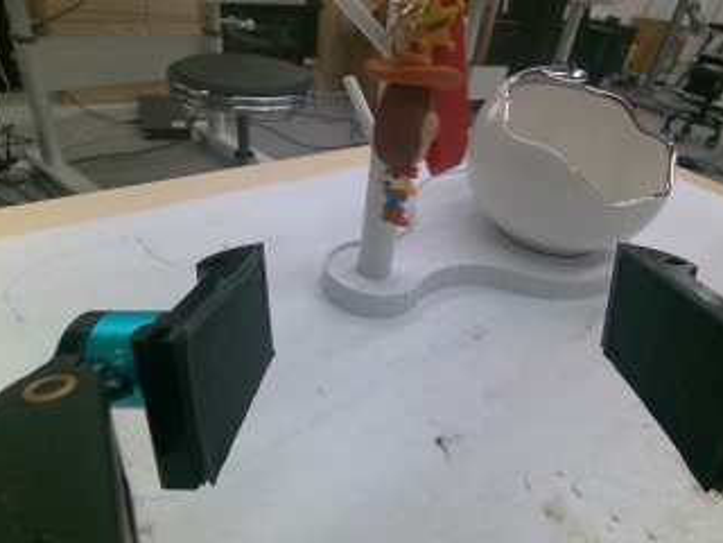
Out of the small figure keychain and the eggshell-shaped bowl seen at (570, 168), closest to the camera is the small figure keychain.
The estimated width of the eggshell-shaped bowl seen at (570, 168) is 0.12 metres.
